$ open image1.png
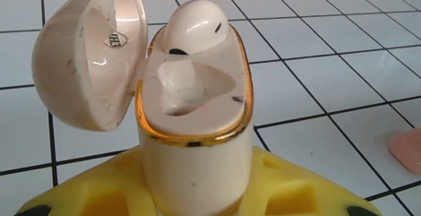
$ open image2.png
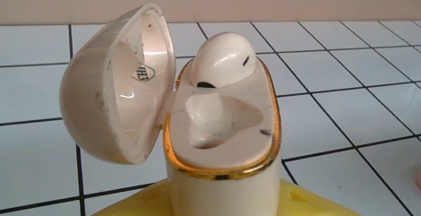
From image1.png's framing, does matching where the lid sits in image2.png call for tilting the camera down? no
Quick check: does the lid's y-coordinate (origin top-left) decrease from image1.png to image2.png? no
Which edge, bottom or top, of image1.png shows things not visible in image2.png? bottom
